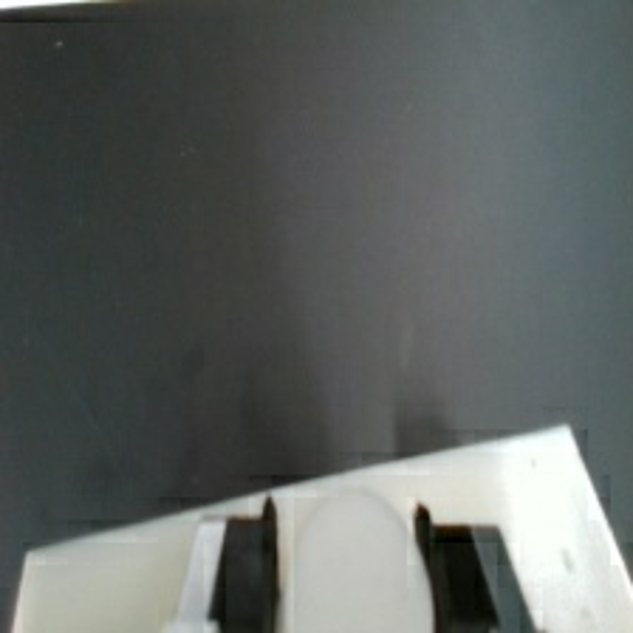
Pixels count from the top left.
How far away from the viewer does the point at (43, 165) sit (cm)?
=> About 19.7cm
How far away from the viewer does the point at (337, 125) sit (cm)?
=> About 21.4cm
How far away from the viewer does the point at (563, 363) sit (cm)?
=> About 23.5cm
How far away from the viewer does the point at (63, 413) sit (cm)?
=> About 20.2cm
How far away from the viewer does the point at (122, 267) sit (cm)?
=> About 20.3cm
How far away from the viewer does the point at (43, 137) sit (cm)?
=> About 19.6cm
